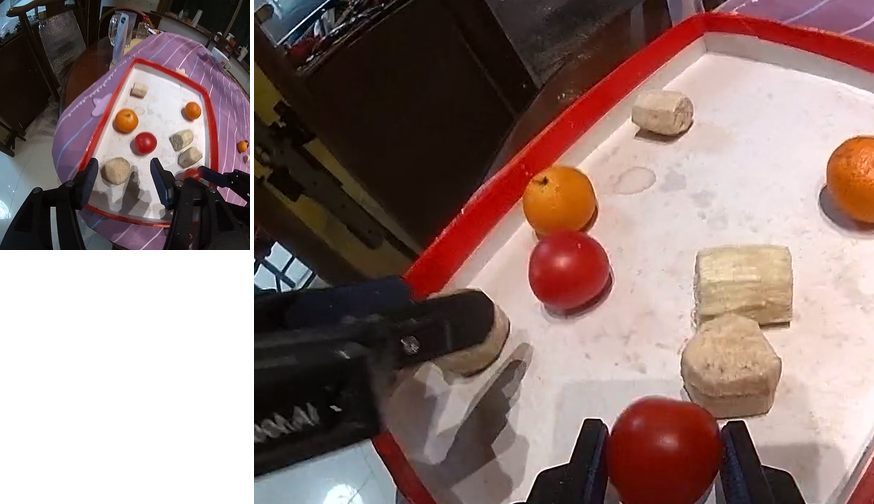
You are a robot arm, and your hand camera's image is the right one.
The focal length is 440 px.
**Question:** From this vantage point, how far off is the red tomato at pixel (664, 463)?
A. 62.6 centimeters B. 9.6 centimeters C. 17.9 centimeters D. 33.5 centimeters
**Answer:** B.

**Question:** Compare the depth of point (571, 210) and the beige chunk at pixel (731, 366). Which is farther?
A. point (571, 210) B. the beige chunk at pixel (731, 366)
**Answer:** A.

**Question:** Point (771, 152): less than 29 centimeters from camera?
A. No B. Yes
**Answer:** B.

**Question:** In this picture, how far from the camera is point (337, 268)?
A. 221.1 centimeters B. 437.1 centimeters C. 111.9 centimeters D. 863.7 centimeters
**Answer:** C.

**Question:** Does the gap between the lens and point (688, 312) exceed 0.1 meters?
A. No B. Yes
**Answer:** B.

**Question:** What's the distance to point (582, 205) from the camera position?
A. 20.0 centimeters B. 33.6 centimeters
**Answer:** A.

